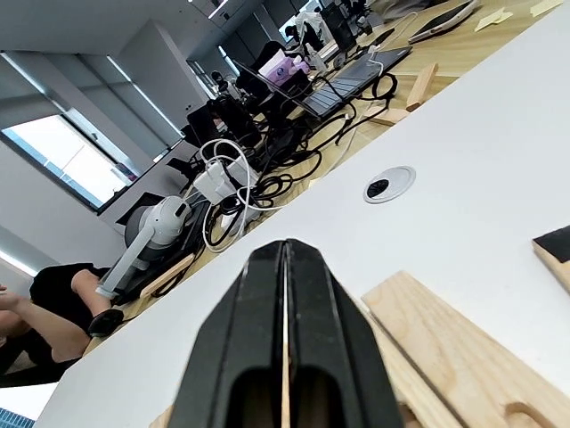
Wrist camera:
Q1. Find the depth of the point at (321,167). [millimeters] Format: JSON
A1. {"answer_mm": 467}

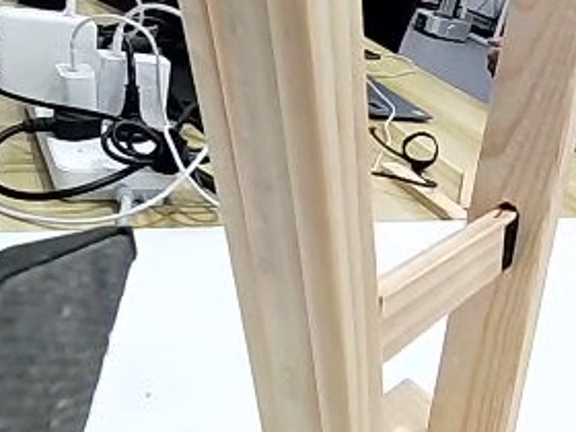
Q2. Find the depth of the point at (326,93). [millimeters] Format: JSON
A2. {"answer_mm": 109}

